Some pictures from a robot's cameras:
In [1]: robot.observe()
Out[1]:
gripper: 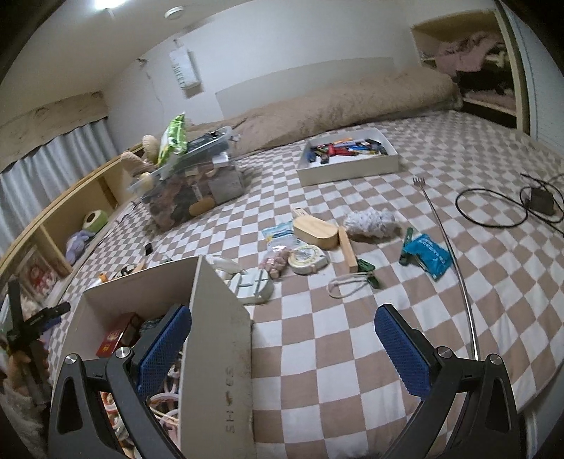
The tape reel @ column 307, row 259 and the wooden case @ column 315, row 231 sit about 56 mm from each other.
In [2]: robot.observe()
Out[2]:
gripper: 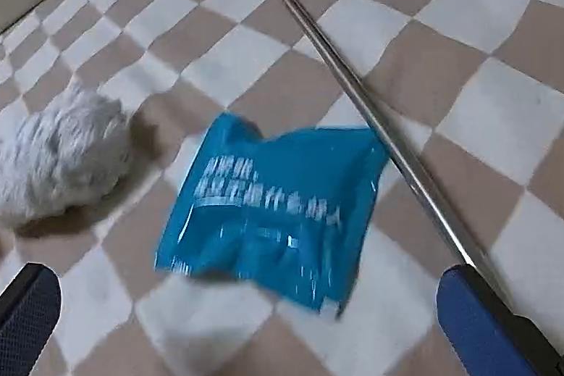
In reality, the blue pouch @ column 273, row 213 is 63 mm wide.
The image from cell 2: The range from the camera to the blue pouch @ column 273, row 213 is 132 mm.
